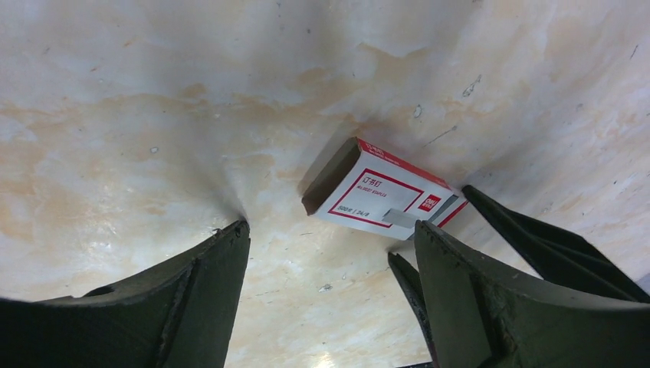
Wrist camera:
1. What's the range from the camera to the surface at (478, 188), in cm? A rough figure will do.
19 cm
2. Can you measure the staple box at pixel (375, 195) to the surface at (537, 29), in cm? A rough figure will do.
9 cm
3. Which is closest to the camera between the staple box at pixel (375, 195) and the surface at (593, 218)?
The staple box at pixel (375, 195)
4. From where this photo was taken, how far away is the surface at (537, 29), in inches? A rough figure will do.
5 in
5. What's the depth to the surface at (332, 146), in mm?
137 mm
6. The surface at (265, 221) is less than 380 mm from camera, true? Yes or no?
Yes
